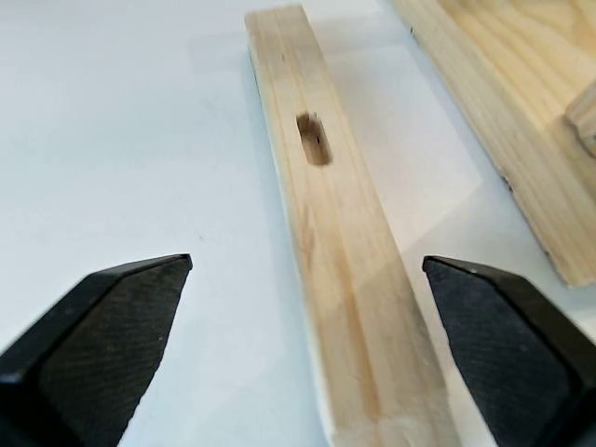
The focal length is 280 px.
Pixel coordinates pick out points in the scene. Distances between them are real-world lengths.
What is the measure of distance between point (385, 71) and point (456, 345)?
0.567 ft

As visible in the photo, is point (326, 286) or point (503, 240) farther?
point (503, 240)

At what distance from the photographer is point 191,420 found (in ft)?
0.335

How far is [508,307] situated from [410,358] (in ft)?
0.119

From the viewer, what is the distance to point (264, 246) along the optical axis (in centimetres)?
13.3

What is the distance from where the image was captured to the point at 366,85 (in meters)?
0.177

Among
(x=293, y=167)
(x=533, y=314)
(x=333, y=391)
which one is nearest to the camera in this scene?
(x=533, y=314)

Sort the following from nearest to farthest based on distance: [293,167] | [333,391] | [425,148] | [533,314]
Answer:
[533,314], [333,391], [293,167], [425,148]

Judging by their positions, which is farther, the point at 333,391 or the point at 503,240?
the point at 503,240

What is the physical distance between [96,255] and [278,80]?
12.2 centimetres

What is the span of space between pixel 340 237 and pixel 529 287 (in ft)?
0.186

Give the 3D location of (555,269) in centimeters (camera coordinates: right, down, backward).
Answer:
(11.0, 1.1, -12.3)

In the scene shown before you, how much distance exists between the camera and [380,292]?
9.6 cm

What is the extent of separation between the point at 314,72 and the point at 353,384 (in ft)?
0.466

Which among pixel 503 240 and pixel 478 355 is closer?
pixel 478 355

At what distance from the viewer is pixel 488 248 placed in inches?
5.04

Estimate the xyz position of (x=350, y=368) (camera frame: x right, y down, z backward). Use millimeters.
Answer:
(14, 38, -86)

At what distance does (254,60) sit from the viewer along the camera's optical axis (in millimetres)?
152

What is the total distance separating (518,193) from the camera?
0.137 m

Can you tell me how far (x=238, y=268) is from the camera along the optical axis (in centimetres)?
12.8

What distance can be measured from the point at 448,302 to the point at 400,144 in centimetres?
10.3

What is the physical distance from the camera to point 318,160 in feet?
0.413

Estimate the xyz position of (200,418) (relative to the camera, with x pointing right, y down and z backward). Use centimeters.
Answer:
(-3.7, 6.3, -10.2)
